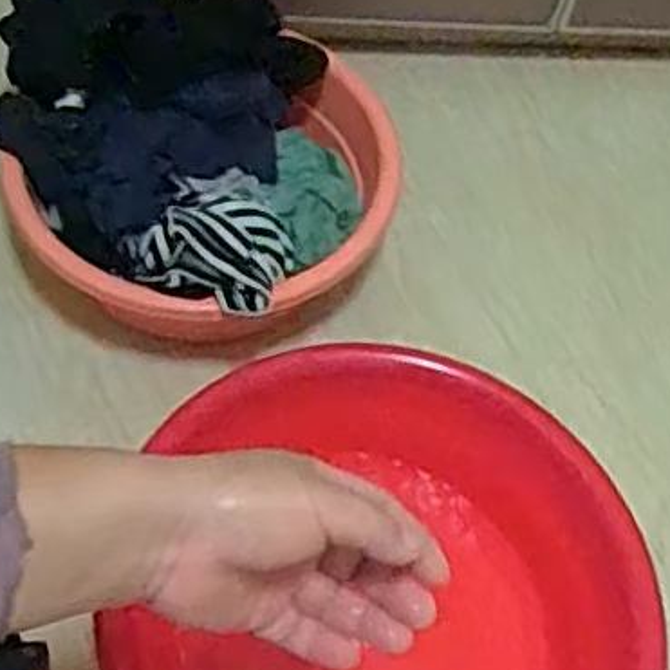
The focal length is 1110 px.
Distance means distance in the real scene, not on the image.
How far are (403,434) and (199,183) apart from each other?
253 mm

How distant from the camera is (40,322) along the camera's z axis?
100.3cm

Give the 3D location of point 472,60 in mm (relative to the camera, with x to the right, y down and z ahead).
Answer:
(146, -293, 1174)

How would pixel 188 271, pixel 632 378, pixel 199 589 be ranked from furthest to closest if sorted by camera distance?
pixel 632 378 > pixel 188 271 > pixel 199 589

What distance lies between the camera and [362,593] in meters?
0.520

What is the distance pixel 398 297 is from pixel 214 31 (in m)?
0.292

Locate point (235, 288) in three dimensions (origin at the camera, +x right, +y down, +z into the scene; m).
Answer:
(-0.076, -0.036, 0.846)

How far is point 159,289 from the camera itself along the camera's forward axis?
0.865 meters

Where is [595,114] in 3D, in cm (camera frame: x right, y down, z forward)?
(27.0, -23.1, 116.2)

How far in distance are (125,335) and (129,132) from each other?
182 mm

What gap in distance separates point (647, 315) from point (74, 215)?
1.712ft

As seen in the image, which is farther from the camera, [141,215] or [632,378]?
[632,378]

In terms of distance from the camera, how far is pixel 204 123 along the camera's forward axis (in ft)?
3.019

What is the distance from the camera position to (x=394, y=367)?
0.841 m

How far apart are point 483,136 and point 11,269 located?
48.1 centimetres

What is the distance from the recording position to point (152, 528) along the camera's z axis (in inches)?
17.24

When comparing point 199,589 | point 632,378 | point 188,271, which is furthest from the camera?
point 632,378

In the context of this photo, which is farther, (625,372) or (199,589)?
(625,372)

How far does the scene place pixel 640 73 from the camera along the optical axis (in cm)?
120.2

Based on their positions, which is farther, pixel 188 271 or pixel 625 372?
pixel 625 372

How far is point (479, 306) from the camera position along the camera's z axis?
3.399ft

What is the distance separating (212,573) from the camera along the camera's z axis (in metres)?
0.450

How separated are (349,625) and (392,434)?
35.3 cm
